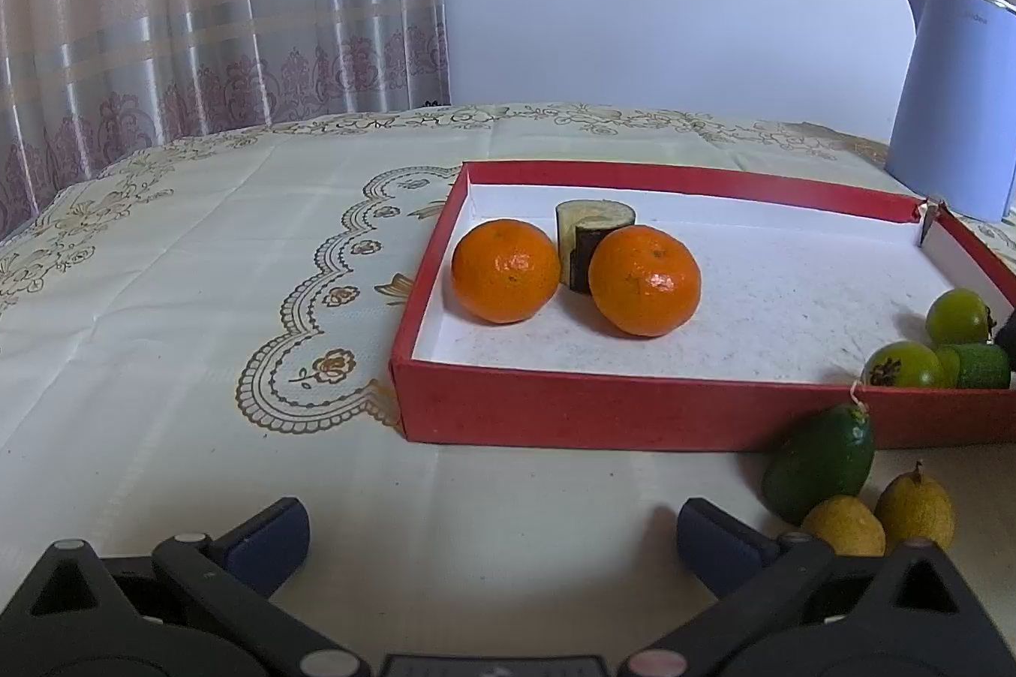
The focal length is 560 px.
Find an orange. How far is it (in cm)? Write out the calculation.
Location: (503, 266)
Endpoints: (451, 270), (560, 270)
Apparent size = 560 - 451 = 109 px
Actual size ≈ 4.4 cm
Depth = focal length · actual size / apparent size = 560 · 4.4 / 109 = 22.6 cm
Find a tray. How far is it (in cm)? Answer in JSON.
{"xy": [816, 273], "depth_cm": 26.9}
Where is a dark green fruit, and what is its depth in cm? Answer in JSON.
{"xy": [825, 460], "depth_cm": 13.9}
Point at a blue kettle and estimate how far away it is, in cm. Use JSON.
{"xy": [945, 154], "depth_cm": 37.8}
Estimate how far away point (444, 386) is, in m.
0.166
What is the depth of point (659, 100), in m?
1.055
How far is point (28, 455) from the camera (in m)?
0.174
